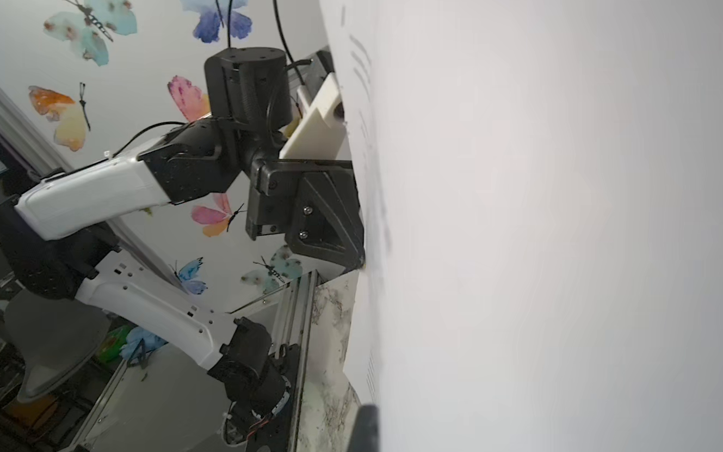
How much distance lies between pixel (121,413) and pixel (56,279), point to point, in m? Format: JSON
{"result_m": 0.531}
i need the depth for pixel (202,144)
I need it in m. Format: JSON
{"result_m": 0.338}
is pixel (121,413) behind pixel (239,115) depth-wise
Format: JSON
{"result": true}
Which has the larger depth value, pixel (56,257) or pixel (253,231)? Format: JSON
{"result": "pixel (56,257)"}
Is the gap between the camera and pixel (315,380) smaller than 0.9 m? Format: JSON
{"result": true}
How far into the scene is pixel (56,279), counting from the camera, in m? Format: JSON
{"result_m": 0.435}
